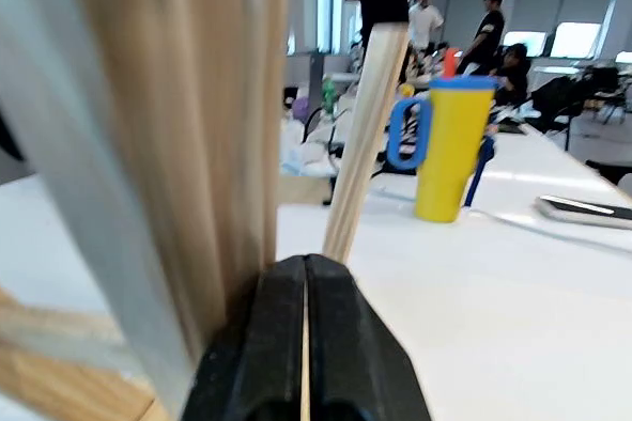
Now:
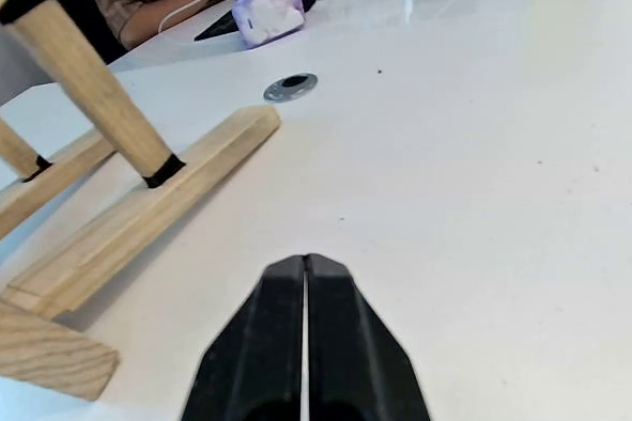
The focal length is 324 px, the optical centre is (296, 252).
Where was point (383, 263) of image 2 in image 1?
out of view
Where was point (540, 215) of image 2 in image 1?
out of view
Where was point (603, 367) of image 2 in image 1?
out of view
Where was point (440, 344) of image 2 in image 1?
out of view
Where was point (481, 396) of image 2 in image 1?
out of view
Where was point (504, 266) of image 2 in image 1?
out of view
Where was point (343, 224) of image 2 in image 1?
out of view
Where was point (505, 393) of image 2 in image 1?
out of view
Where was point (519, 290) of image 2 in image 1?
out of view
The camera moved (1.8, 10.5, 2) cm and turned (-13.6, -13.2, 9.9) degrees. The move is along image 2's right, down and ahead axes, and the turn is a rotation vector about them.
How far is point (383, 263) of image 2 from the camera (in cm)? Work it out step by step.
In image 1: out of view, so can't triangulate
Estimated depth ≈ 16.1 cm
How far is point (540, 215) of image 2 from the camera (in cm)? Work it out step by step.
In image 1: out of view, so can't triangulate
Estimated depth ≈ 15.4 cm
